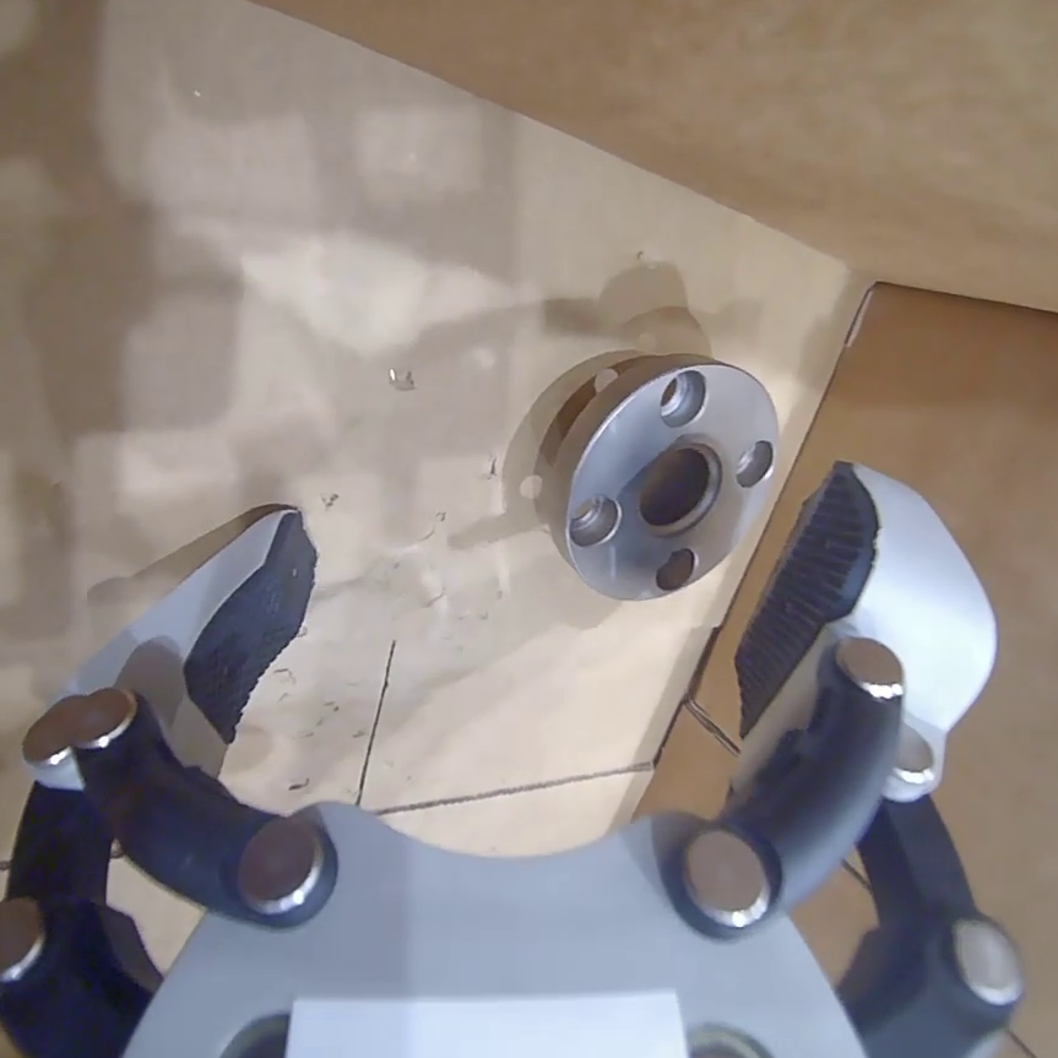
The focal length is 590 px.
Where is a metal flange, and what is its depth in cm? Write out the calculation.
Pixel: (676, 495)
Edges: (602, 592), (717, 362)
Apparent size = sqrt((717 - 602)^2 + (592 - 362)^2) = 257 px
True size ≈ 5.7 cm
Depth = focal length * true size / apparent size = 590 * 5.7 / 257 = 13.1 cm
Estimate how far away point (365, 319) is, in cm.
11.3
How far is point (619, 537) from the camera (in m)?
0.131
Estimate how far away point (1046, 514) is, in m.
0.121
